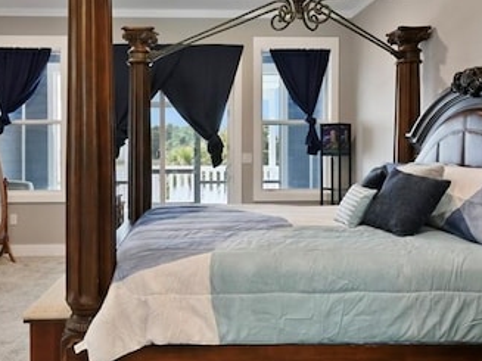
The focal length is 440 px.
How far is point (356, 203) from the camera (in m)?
2.58
